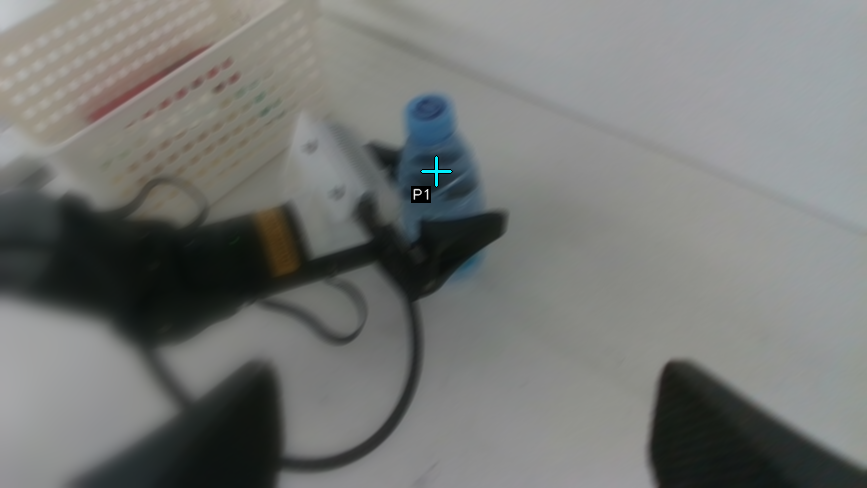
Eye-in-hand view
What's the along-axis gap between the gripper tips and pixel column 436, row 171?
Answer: 29.3 cm
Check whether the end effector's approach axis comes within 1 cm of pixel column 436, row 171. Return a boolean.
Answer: false
